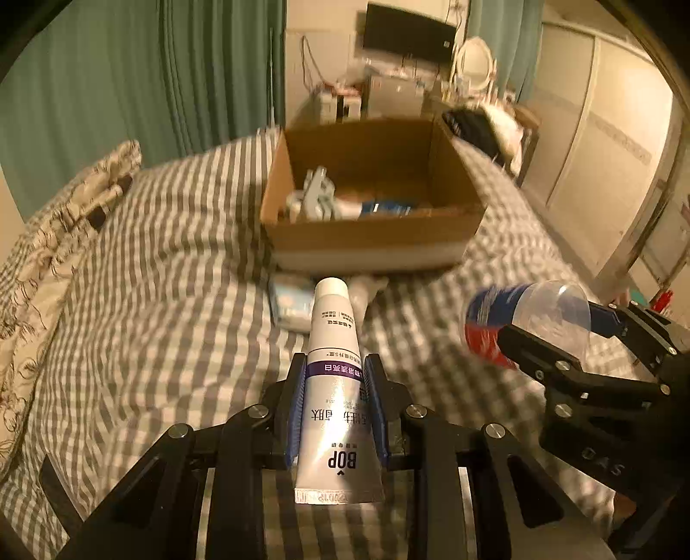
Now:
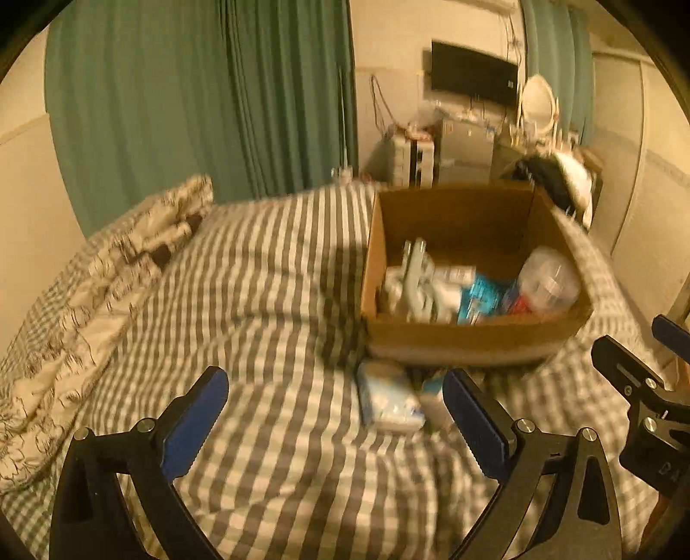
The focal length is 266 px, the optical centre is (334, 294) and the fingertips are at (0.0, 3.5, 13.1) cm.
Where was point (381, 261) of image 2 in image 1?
[286, 186]
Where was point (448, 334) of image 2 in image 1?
[339, 231]
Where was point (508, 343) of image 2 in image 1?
[403, 242]
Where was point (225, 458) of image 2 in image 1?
[156, 362]
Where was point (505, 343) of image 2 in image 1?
[400, 242]
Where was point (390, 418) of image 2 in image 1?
[296, 314]
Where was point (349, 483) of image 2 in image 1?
[263, 373]
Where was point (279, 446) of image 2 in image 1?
[200, 343]
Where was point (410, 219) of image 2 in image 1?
[315, 152]
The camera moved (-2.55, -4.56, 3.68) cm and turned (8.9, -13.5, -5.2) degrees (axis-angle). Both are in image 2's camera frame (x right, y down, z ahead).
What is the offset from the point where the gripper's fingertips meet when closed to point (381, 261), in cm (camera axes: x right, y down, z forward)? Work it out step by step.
In image 1: (286, 186)
Lens distortion: too large to triangulate
Depth by eye ~ 29.9 cm
Right of the camera = (x - centre x) * depth / focal length = (381 - 334) * 29.9 / 266 = 5.3 cm
Down from the camera = (y - centre y) * depth / focal length = (261 - 294) * 29.9 / 266 = -3.7 cm
From the fingertips = (right, down, depth) - fingertips = (5.3, -3.7, 29.9) - (0.0, 3.5, 13.1) = (5.3, -7.2, 16.8) cm
Would closing now pinch that exact spot? no
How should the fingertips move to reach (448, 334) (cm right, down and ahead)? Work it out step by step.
In image 1: (339, 231)
Lens distortion: small
Without the rotation = (339, 231) rotated by (-8.9, 13.5, 5.2) degrees = (406, 276)
Parallax in y = 276 - 334 = -58 px
Pixels from centre = 276 - 294 = -18 px
Depth = (focal length * move down - pixels from centre * move ahead) / parallax = (266 * (-4.56) - (-18) * 3.68) / (-58) = (-1212.96 - (-66.24)) / (-58) = -1146.72 / (-58) = 19.8 cm
Right of the camera ~ 9.1 cm
Down from the camera ~ 3.2 cm
From the fingertips = (right, down, depth) - fingertips = (9.1, 3.2, 19.8) - (0.0, 3.5, 13.1) = (9.1, -0.3, 6.7) cm
Would closing now pinch that exact spot? no
